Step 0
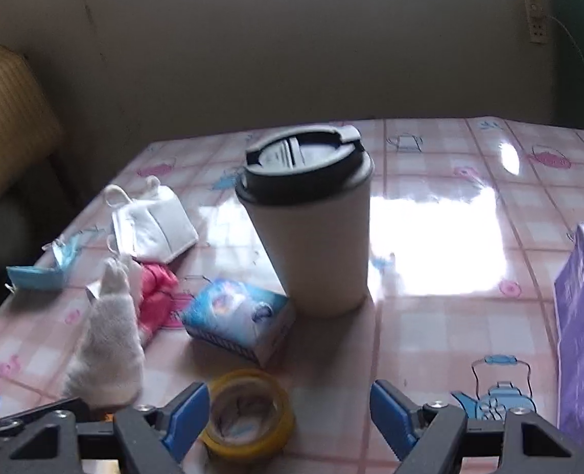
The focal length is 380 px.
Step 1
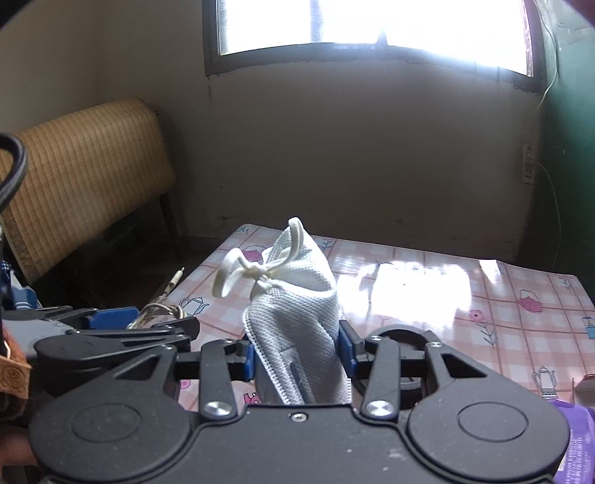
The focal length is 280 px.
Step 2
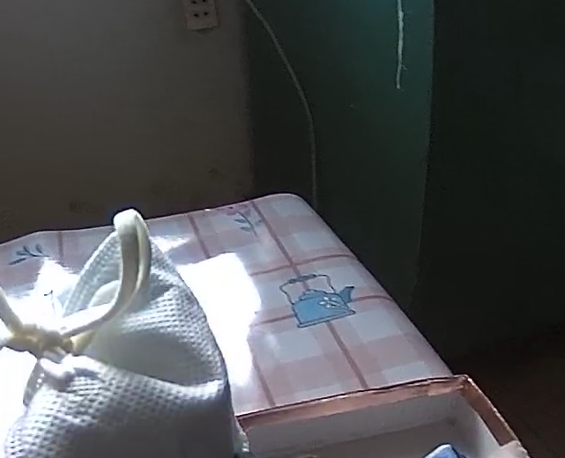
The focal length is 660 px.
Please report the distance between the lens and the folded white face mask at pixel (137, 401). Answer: 11.1 centimeters.
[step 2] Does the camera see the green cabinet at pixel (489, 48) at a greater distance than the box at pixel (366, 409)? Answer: Yep.
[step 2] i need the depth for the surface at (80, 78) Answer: 113.7 centimeters.
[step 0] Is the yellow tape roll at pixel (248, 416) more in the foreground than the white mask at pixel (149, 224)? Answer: Yep.
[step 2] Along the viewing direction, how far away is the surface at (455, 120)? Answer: 77.3 centimeters.
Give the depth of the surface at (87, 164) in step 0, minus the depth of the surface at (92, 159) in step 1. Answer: 60.3 centimeters.
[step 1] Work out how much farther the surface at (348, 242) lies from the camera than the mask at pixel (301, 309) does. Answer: 48.5 centimeters.
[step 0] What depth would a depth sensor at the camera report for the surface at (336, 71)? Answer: 106.9 centimeters.
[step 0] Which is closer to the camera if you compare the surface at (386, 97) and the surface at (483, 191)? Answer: The surface at (483, 191).
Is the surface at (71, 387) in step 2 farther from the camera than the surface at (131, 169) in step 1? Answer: Nope.
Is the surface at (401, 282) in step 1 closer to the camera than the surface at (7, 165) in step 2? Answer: Yep.
